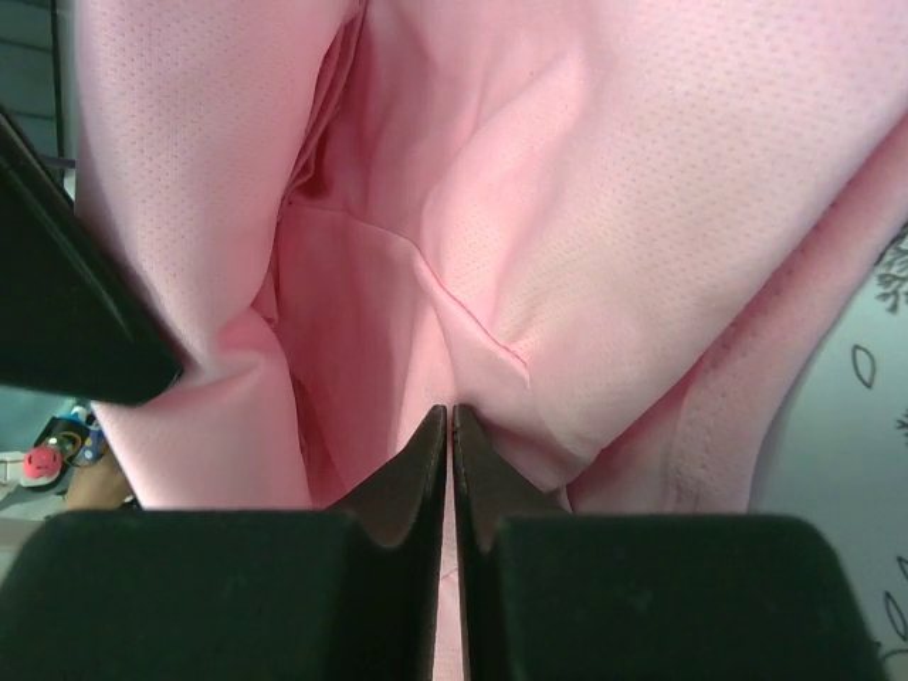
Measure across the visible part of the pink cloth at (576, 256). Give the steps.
Actual size ≈ 12.3 cm
Edge pixels: (115, 256), (876, 256)
Size in pixels = 876 - 115 = 761 px
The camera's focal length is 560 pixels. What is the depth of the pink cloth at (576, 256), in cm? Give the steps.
Distance = focal length * actual size / size in pixels = 560 * 12.3 / 761 = 9.1 cm
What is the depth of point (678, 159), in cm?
8.0
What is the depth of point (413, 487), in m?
0.09
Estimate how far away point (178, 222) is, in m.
0.10
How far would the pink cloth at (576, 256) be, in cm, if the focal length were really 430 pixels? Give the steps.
Distance = focal length * actual size / size in pixels = 430 * 12.3 / 761 = 7.0 cm
